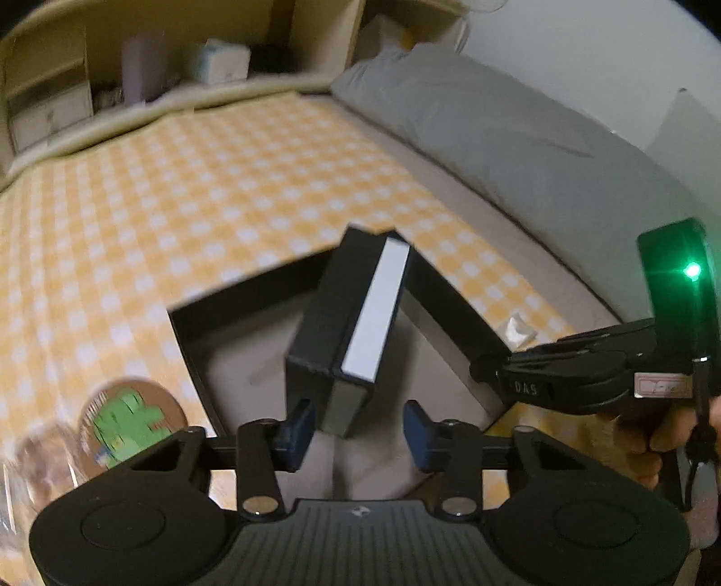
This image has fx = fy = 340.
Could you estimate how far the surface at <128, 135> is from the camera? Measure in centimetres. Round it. 36 centimetres.
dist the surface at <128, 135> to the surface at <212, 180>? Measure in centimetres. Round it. 22 centimetres.
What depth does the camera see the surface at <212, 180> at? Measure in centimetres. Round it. 34 centimetres.
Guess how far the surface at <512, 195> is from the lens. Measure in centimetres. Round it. 42 centimetres.
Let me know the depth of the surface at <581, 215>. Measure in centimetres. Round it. 37 centimetres.
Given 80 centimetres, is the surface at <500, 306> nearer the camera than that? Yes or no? Yes.
